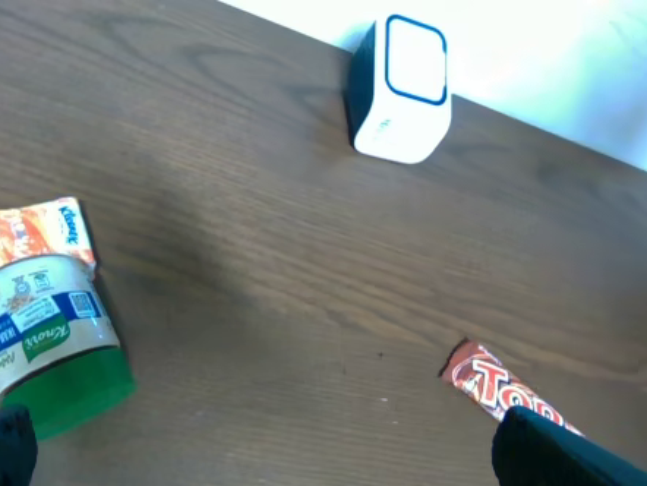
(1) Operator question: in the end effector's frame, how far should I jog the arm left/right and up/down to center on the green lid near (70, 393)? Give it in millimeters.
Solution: Left: 92 millimeters / down: 86 millimeters.
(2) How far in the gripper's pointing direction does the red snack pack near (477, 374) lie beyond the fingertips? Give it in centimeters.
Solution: 23.8 centimeters.
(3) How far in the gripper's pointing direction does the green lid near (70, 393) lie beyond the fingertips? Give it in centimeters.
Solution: 10.9 centimeters.
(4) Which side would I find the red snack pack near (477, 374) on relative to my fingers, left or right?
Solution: Right.
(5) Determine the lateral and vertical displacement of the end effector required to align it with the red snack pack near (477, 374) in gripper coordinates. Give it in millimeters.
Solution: Right: 177 millimeters / down: 179 millimeters.
